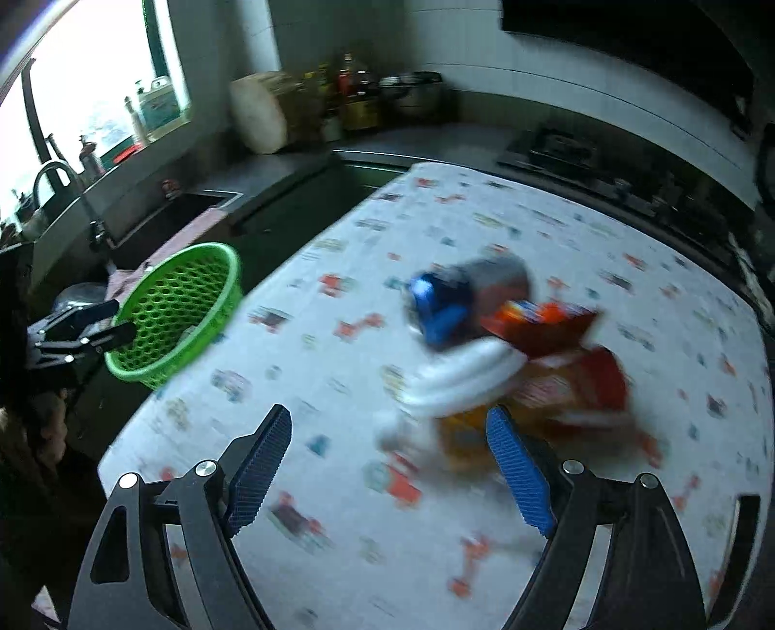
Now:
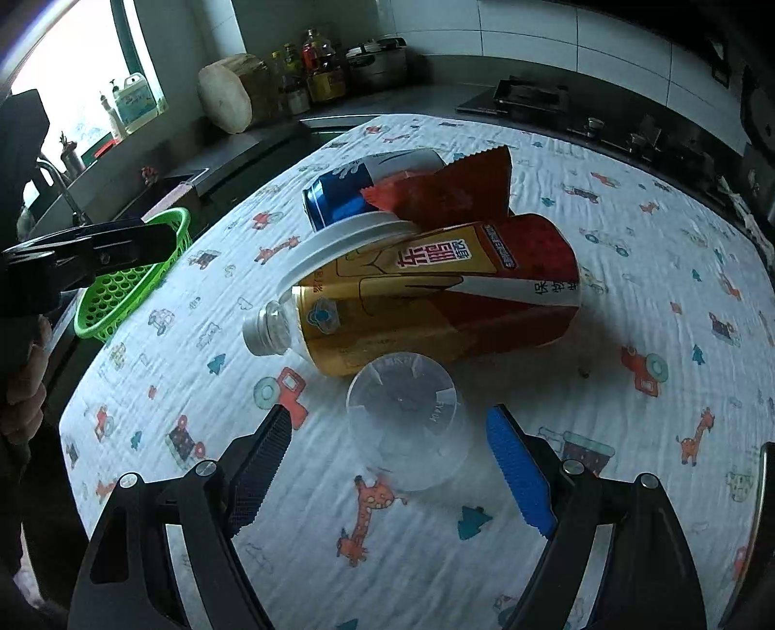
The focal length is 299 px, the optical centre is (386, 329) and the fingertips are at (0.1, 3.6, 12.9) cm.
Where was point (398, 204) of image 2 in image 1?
[508, 329]
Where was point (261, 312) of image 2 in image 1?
[395, 421]
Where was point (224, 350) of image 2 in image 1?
[325, 432]
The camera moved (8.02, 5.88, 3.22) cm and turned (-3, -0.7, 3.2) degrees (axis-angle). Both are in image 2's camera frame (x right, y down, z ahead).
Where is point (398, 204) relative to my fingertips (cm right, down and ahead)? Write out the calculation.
Same point in image 1: (508, 329)
Lens distortion: too large to triangulate
Depth by eye ≈ 15.3 cm
Right of the camera ≈ 0.7 cm
Down from the camera ≈ -6.8 cm
Offset = (right, down, depth) - fingertips = (0.7, -6.8, 15.3) - (0.1, 3.6, 12.9) = (0.6, -10.4, 2.4) cm
Between the fingers? no
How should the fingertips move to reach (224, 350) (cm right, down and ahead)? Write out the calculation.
Same point in image 1: (325, 432)
Lens distortion: too large to triangulate
Depth by eye ≈ 20.4 cm
Right of the camera ≈ -12.4 cm
Down from the camera ≈ 1.5 cm
Offset = (right, down, depth) - fingertips = (-12.4, 1.5, 20.4) - (0.1, 3.6, 12.9) = (-12.5, -2.1, 7.5) cm
Between the fingers? no
